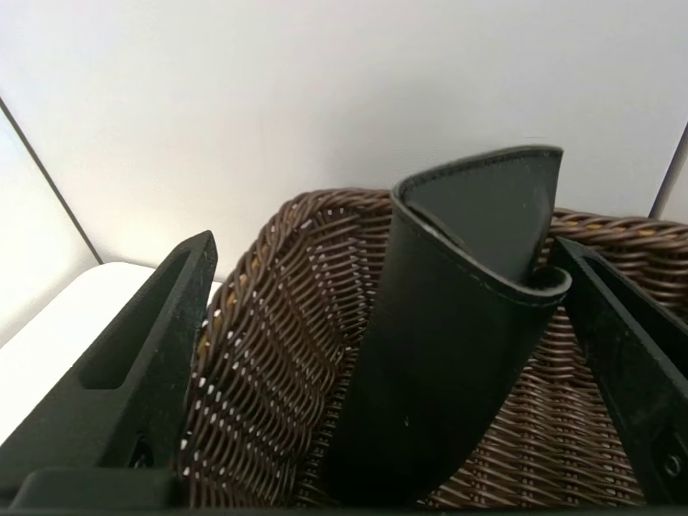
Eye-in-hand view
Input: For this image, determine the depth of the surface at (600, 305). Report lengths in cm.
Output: roughly 10.0 cm
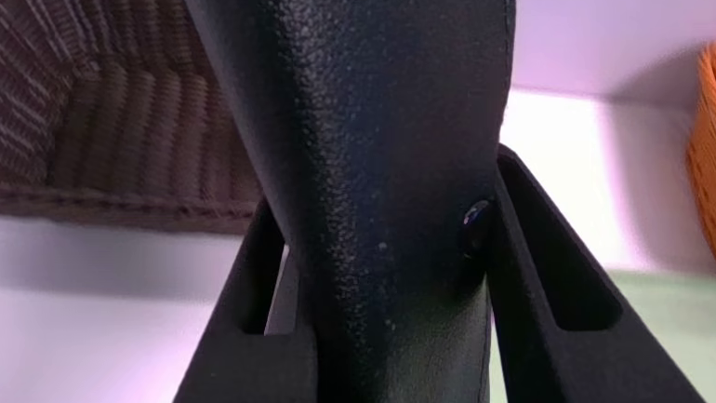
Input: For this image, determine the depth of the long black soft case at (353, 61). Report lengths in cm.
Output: roughly 6.4 cm
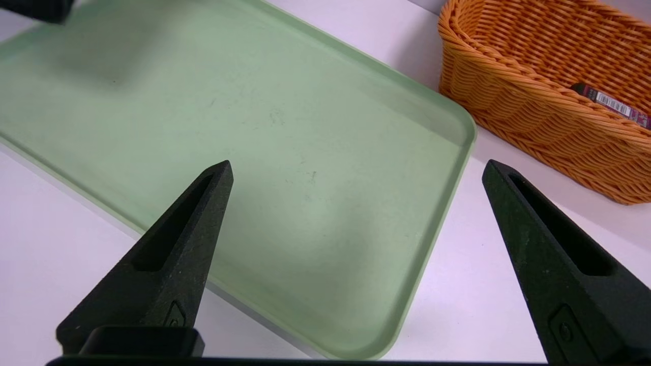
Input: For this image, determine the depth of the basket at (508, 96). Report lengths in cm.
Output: roughly 28.6 cm
